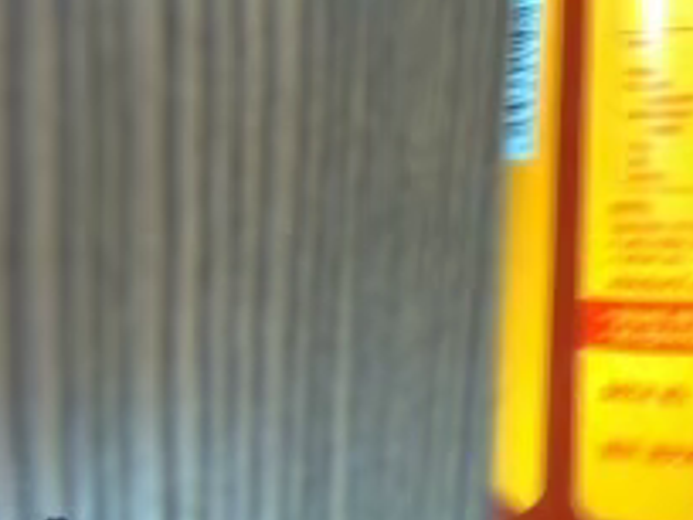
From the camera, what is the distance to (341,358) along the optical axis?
18.0 centimetres

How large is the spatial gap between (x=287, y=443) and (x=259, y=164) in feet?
0.148

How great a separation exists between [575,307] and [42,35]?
110mm

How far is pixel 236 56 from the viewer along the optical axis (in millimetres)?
175

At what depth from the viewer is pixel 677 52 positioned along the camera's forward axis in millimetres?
102

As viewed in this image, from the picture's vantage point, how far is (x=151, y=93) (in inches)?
7.13

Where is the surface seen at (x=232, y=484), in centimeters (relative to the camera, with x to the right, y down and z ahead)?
(-1.7, 3.6, 19.1)

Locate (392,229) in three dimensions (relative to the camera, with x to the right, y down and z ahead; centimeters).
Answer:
(0.8, -0.5, 17.2)

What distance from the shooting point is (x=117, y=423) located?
0.196 m

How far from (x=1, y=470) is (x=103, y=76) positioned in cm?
7.0

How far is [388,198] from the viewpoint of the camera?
0.171m

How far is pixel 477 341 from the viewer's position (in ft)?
0.561

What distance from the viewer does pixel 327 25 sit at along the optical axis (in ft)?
0.554

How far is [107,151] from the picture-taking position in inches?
7.31

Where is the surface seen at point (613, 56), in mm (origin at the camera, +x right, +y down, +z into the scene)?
(26, -20, 106)
